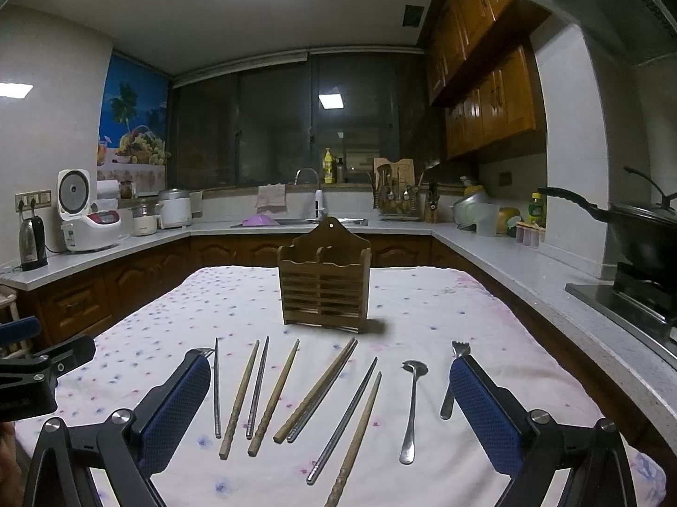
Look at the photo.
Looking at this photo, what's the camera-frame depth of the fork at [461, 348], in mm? 391 mm.
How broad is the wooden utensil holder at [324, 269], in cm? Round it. The wooden utensil holder at [324, 269]: about 15 cm.
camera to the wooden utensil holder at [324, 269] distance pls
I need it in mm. Estimated at 458 mm.
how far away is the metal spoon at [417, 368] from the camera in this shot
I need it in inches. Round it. 14 in or so.
